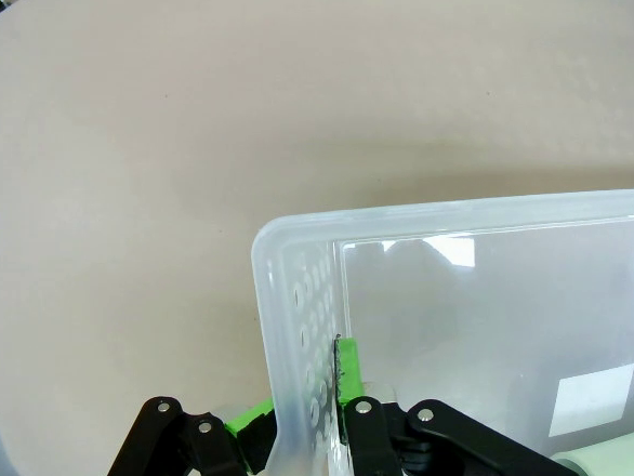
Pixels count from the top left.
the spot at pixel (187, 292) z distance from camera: 223 mm
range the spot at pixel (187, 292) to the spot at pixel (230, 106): 111 mm
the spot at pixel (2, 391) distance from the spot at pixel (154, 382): 195 mm
